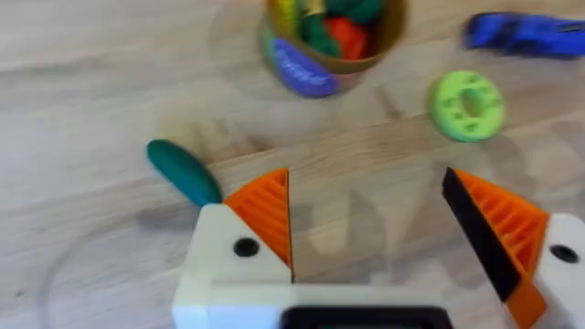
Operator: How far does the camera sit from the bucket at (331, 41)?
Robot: It's 0.314 metres away.
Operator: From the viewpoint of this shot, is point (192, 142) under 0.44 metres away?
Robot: yes
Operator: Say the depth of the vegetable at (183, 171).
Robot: About 0.310 metres.
